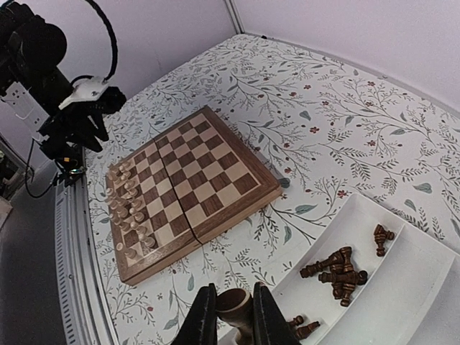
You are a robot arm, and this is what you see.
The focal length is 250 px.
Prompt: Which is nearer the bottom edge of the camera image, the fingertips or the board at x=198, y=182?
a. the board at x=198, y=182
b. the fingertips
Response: b

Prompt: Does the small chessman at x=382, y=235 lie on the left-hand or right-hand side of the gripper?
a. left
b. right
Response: b

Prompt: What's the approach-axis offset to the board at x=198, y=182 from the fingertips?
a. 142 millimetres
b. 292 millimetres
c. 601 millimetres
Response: b

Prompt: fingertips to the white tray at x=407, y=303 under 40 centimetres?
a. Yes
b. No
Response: a

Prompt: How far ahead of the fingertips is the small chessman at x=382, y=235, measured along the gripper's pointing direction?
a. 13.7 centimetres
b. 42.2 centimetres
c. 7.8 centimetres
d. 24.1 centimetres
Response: a

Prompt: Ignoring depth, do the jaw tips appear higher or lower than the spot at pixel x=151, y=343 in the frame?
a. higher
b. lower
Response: a

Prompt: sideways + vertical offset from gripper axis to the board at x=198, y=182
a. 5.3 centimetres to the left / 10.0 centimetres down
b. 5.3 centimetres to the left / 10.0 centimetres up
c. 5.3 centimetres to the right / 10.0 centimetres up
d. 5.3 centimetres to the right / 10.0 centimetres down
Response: a

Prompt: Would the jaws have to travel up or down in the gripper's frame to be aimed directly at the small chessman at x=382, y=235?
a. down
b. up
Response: a

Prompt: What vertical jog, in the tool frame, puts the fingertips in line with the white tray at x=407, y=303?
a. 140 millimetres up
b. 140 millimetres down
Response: b

